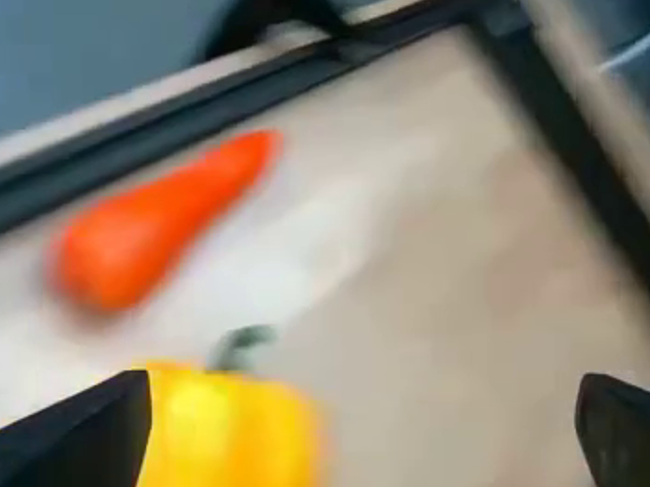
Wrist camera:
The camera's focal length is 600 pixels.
The approach depth from the fingertips to the yellow pepper is about 5.9 centimetres.
Laterally, the orange carrot lies away from the gripper tips by 8.2 centimetres to the left.
The lateral offset of the yellow pepper from the gripper fingertips is 3.7 centimetres to the left.
